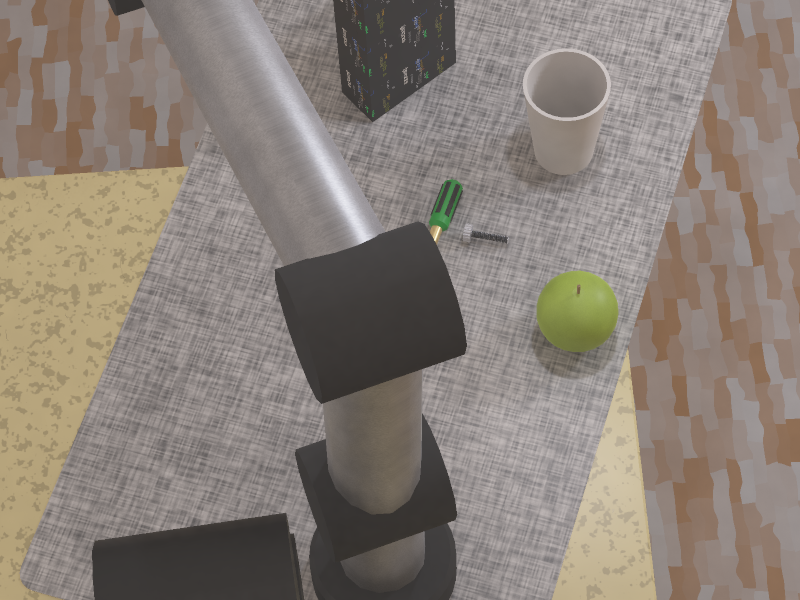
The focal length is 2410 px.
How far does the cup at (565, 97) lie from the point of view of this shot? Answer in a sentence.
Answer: It's about 1.91 m away.
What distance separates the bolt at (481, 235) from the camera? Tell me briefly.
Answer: Close to 1.88 m.
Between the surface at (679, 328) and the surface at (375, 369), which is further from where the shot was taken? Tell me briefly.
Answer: Probably the surface at (679, 328).
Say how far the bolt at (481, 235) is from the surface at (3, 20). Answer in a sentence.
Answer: I'd say 1.06 m.
